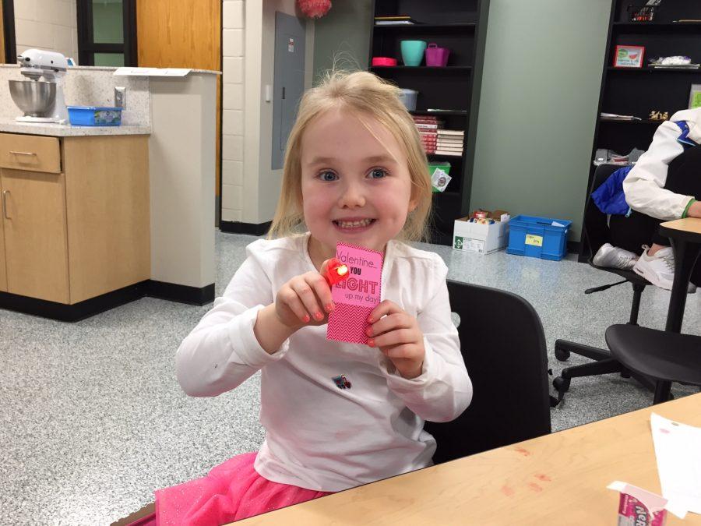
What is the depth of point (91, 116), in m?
3.05
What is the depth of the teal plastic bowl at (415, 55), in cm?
516.4
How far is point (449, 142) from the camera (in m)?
5.11
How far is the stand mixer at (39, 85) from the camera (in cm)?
303.7
